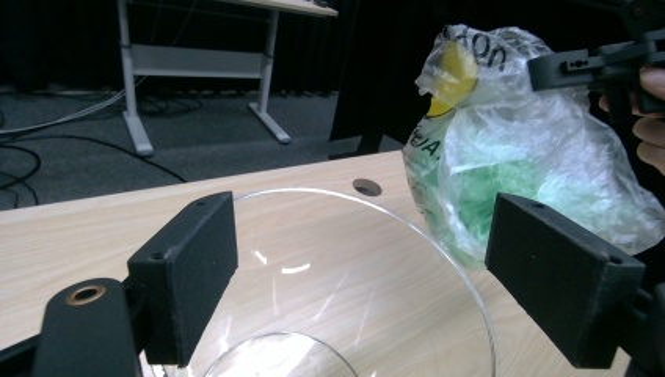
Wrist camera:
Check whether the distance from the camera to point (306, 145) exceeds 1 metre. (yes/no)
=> yes
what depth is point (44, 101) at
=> Approximately 1.82 metres.
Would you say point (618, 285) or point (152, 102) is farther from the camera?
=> Point (152, 102) is deeper.
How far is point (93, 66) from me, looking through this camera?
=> Approximately 1.96 metres.
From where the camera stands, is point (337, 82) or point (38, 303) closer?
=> It's point (38, 303).
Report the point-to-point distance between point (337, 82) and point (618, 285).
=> 3.06 metres
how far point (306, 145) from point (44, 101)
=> The distance is about 1.43 metres.
